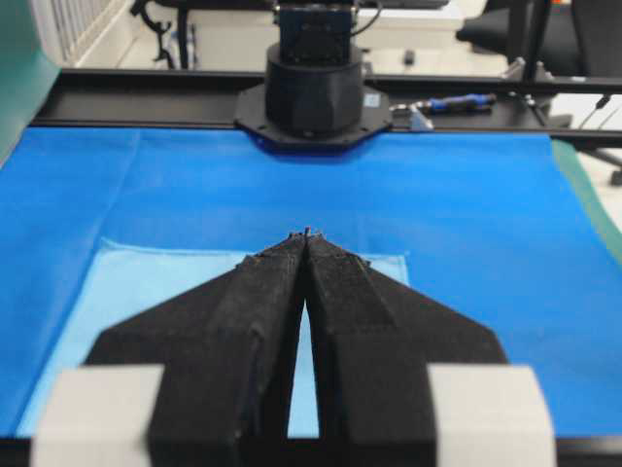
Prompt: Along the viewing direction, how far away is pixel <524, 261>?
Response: Close to 23.9 inches.

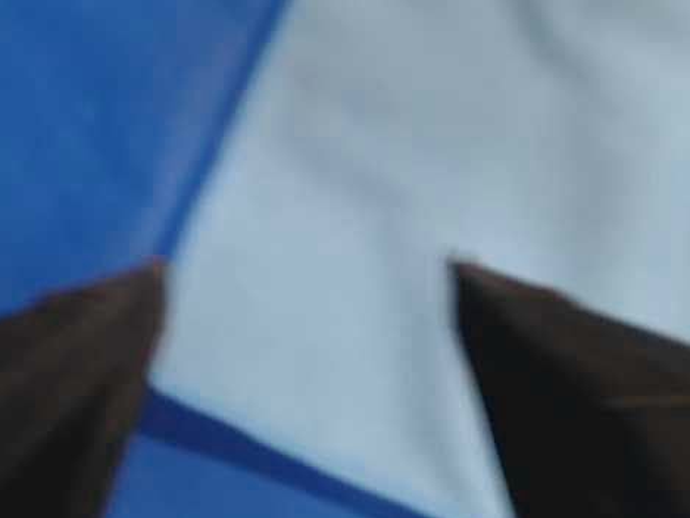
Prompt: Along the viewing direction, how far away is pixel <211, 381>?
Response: Close to 10.4 inches.

